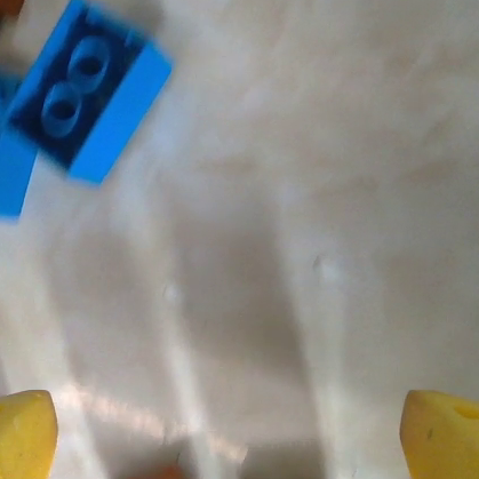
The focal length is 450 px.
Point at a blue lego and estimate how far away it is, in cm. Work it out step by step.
Location: (85, 96)
Opposite edges: (47, 153), (127, 27)
Span in pixels = √((127 - 47)² + (153 - 27)²) = 149 px
Real span ≈ 4.5 cm
Distance = focal length · real span / span in pixels = 450 · 4.5 / 149 = 13.6 cm
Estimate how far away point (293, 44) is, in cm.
14.3
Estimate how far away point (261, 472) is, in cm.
14.3
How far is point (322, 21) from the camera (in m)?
0.141
